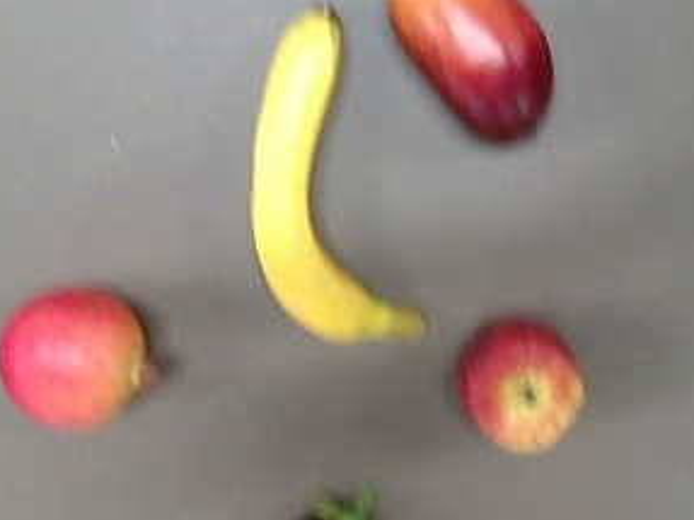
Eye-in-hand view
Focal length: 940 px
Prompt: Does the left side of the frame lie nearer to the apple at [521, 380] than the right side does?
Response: no

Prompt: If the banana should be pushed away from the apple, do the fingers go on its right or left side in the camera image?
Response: right

